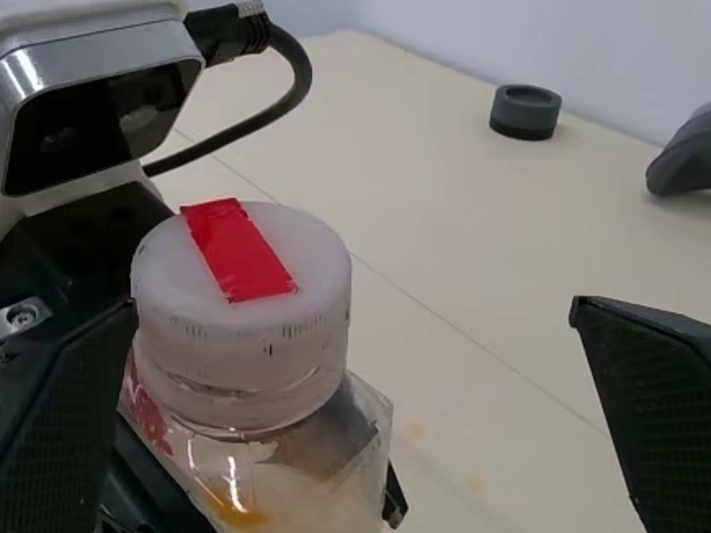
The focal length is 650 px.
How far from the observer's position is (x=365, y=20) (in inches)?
33.13

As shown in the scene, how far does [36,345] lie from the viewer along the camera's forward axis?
0.237 feet

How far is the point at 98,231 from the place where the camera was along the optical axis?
15.7cm

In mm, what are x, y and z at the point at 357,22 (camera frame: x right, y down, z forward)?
(1, -323, 848)

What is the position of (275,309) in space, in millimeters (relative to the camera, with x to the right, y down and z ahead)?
(-14, 7, 108)

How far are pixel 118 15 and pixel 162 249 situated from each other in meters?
0.045

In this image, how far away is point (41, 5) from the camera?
0.355 ft

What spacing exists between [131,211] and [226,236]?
0.172 ft

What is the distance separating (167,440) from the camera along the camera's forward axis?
0.395 ft

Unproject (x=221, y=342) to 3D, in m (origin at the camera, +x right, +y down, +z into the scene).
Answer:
(-0.022, 0.012, 0.104)

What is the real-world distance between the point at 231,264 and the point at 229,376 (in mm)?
21

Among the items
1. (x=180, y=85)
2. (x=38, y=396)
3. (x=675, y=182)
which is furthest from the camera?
(x=675, y=182)

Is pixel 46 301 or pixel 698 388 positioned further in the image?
pixel 46 301

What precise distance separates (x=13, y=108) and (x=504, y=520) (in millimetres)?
256

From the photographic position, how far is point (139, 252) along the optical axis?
12.5 cm

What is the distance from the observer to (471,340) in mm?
379

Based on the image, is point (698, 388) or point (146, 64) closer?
point (698, 388)

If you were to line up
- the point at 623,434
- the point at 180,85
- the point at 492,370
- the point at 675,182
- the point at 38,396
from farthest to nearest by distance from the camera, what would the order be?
the point at 675,182, the point at 492,370, the point at 180,85, the point at 623,434, the point at 38,396

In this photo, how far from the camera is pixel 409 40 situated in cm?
81.6

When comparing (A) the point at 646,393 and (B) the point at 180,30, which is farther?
(B) the point at 180,30

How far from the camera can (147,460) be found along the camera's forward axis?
0.119 meters

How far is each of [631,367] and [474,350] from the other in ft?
0.933

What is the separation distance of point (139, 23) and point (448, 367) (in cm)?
27.5
